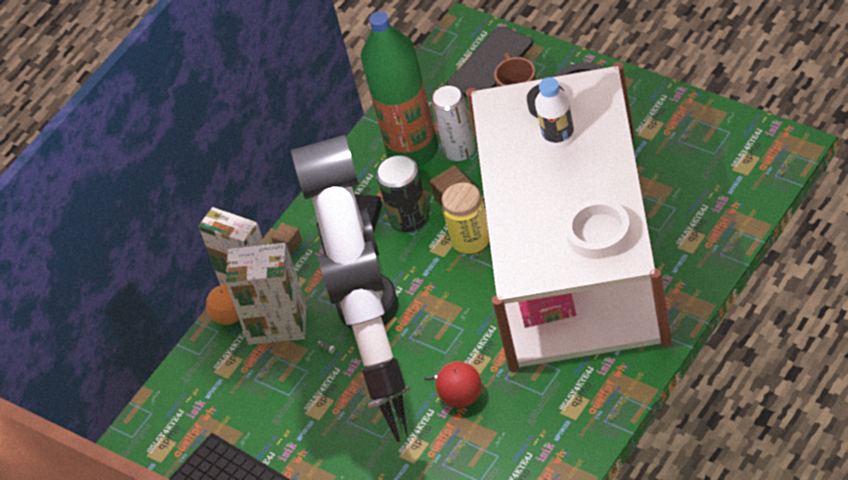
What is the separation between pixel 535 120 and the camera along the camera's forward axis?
4.042 m

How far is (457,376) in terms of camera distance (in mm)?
3884

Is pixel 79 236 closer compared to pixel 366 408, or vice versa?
pixel 366 408

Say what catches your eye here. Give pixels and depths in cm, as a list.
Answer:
- bottle [554,115]: 393.7 cm
- box [266,293]: 397.3 cm

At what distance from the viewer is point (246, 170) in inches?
184.18

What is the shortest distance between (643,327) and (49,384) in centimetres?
107.4

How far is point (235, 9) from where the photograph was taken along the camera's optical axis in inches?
175.99

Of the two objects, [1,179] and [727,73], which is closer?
[1,179]

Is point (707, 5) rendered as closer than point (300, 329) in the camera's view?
No

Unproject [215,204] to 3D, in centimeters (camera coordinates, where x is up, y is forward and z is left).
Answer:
(6.4, 463.0, 37.5)

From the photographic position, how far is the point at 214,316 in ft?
13.373

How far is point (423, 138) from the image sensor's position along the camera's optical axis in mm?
4213

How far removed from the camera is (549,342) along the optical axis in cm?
396.0

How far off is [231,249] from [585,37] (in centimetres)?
167.6

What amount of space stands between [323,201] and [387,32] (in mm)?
467

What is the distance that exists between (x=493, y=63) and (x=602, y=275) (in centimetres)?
66.2

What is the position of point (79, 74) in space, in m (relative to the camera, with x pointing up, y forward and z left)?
(0.364, 5.662, 0.759)

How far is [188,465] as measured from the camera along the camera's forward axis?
154.38 inches
